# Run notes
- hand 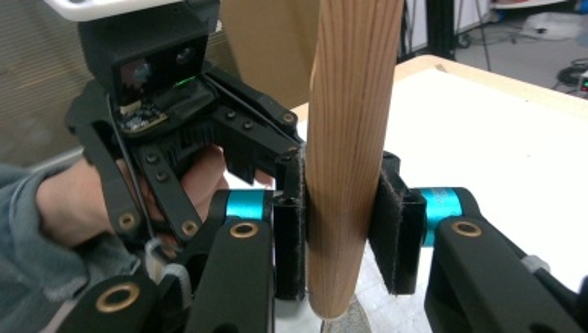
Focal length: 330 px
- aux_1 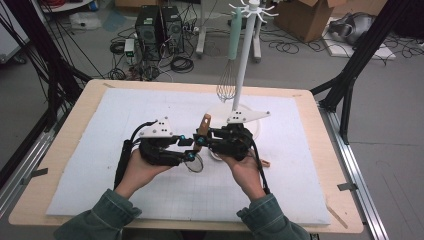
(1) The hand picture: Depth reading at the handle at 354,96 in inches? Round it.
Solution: 3 inches
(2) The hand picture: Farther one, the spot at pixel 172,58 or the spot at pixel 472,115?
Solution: the spot at pixel 472,115
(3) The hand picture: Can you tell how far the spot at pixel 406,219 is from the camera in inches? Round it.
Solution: 3 inches
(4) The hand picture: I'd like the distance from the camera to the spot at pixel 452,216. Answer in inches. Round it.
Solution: 3 inches
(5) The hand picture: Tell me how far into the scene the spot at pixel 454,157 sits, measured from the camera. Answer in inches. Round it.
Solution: 15 inches
